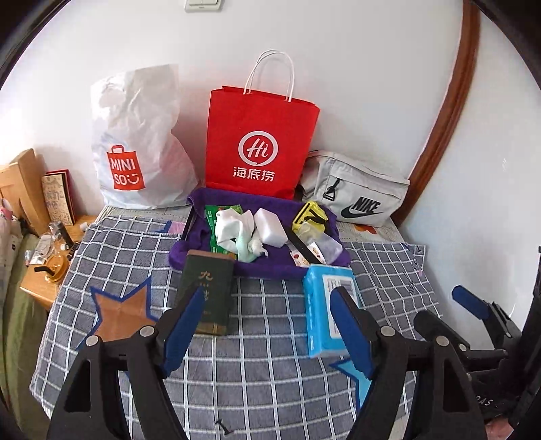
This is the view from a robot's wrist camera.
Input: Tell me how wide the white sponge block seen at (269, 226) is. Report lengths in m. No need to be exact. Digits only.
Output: 0.05
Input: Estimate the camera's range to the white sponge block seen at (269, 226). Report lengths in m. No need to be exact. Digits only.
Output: 0.43
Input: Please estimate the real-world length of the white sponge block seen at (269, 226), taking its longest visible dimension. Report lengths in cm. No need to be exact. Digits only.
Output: 9
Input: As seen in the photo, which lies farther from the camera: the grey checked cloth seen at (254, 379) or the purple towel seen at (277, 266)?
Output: purple towel
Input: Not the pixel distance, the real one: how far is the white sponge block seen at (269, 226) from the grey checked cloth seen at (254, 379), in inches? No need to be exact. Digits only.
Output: 11
